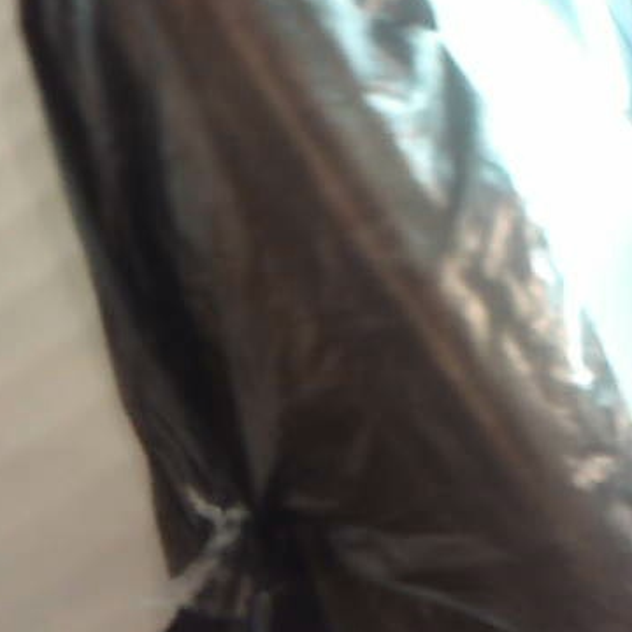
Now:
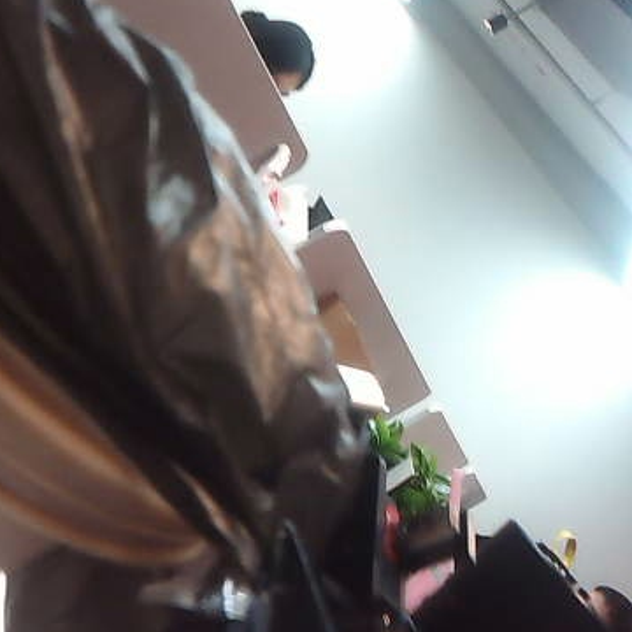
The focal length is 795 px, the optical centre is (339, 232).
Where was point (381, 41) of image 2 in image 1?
[599, 150]
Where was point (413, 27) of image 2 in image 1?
out of view
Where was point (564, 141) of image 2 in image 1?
out of view
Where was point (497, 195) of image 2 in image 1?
out of view
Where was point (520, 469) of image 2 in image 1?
out of view
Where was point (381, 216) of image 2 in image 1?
[610, 331]
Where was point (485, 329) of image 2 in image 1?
out of view
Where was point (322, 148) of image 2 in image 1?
hidden
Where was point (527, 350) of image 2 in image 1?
out of view
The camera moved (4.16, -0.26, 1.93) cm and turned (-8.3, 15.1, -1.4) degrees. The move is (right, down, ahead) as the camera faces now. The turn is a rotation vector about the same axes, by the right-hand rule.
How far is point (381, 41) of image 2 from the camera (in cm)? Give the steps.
In image 1: (599, 150)
Lens distortion: small
Without the rotation = (599, 150) rotated by (8.3, -15.1, 1.4) degrees = (387, 41)
Disparity in x = 387 - 381 = 6 px, too small to triangulate
Estimated depth ≈ 604.2 cm
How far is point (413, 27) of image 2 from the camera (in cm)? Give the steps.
In image 1: out of view, so can't triangulate
Estimated depth ≈ 609.2 cm
